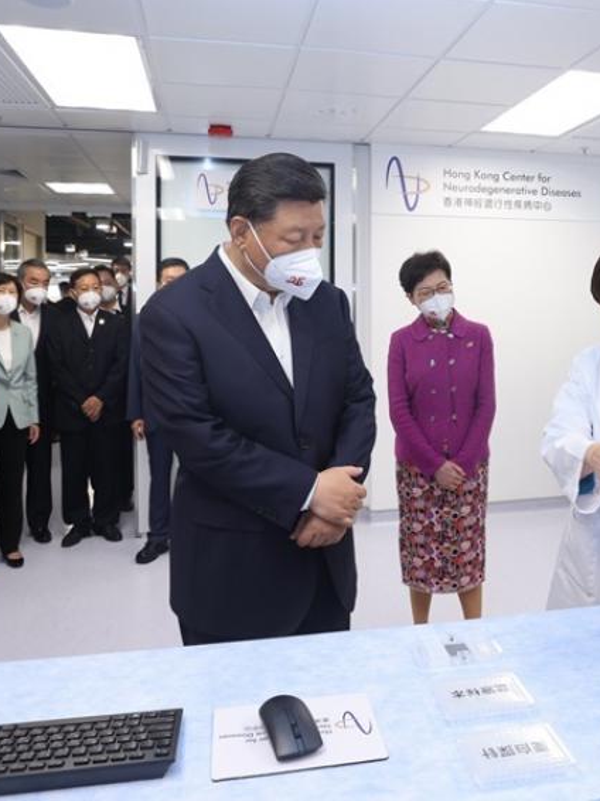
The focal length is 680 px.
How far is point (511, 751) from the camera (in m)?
0.909
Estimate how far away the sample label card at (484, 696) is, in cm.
105.0
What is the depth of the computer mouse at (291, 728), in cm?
94.0
